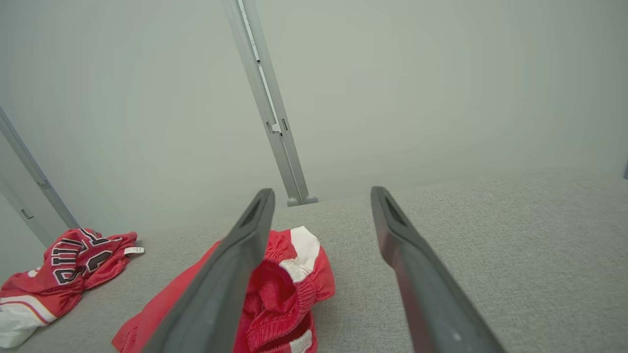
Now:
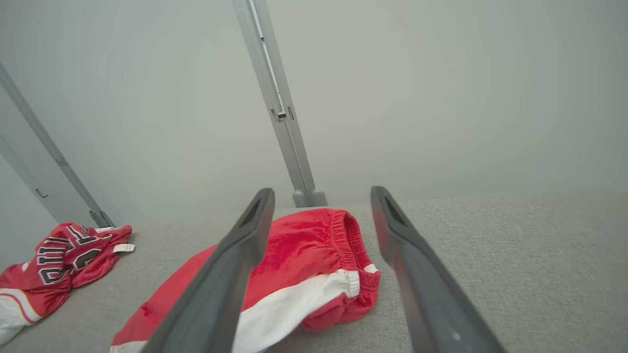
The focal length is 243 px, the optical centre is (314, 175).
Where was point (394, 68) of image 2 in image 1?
[375, 82]
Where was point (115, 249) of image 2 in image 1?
[125, 251]
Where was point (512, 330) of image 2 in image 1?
[497, 258]
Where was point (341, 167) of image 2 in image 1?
[333, 173]
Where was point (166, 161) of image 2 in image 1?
[159, 177]
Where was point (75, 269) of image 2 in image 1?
[88, 271]
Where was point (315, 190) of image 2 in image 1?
[308, 196]
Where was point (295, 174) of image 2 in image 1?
[289, 182]
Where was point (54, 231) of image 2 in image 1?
[67, 233]
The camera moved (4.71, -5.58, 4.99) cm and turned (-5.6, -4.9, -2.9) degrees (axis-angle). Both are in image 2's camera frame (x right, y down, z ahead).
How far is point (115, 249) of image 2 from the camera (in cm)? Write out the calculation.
In image 1: (125, 251)
Lens distortion: too large to triangulate
Depth by eye ~ 43.6 cm
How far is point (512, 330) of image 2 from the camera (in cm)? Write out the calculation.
In image 1: (497, 258)
Lens distortion: too large to triangulate
Depth by eye ~ 19.8 cm
